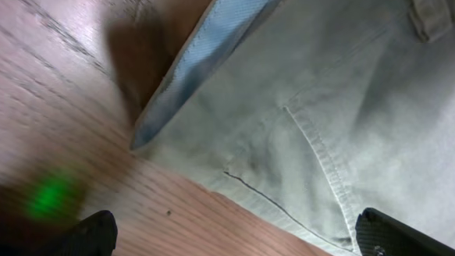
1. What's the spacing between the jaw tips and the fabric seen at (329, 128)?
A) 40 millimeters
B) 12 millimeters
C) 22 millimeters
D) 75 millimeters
D)
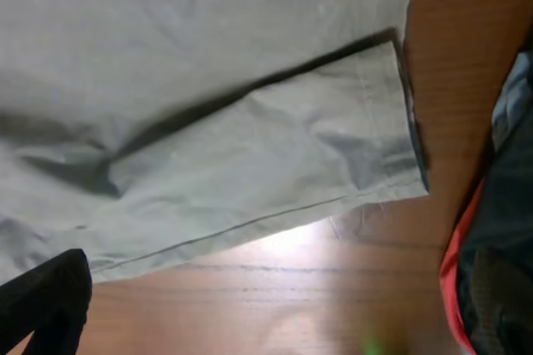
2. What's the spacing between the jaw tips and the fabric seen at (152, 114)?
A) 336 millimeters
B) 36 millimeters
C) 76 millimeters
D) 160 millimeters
D)
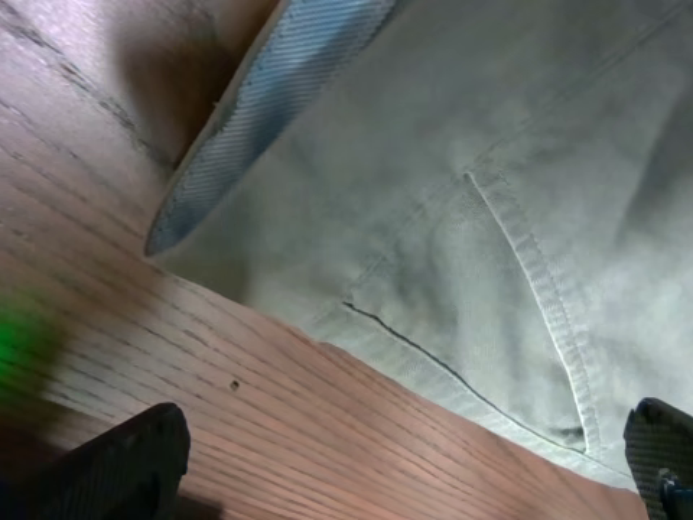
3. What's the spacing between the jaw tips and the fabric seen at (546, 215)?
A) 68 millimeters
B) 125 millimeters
A)
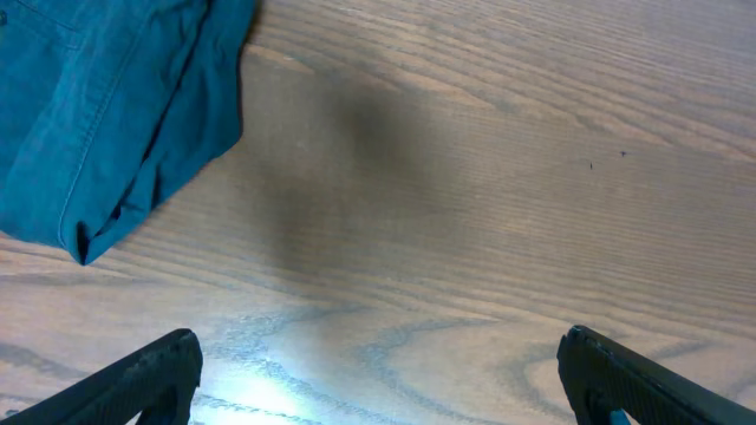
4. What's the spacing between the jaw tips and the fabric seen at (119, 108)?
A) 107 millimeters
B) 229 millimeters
B)
